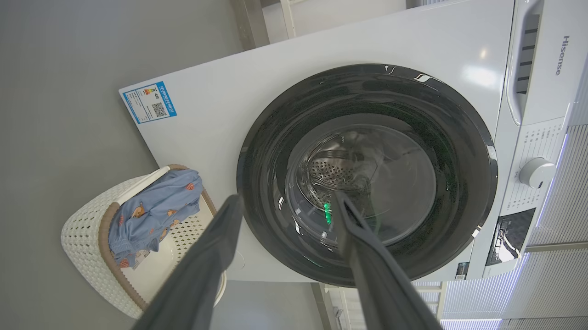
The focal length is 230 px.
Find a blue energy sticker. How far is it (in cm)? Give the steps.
Pixel: (148, 100)
Opposite edges: (144, 86), (154, 119)
Size in the image = √((154 - 144)² + (119 - 86)²) = 34 px
True size ≈ 6.4 cm
Depth = focal length · true size / size in the image = 230 · 6.4 / 34 = 43.3 cm
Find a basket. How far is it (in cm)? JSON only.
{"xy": [127, 287], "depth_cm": 29.9}
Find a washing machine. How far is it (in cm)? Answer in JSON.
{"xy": [401, 109], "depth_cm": 36.1}
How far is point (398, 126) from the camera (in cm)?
39.0
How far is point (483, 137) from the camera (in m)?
0.331
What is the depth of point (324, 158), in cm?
49.0
